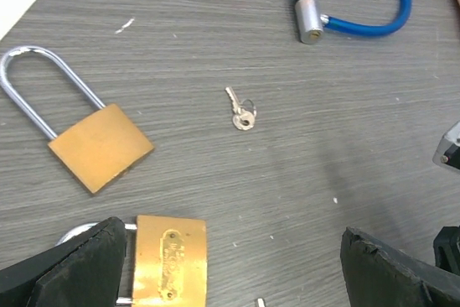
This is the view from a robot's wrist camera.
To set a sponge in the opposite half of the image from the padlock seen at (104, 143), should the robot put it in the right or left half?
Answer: right
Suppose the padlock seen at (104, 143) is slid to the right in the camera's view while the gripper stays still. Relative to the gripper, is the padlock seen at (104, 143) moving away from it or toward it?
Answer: toward it
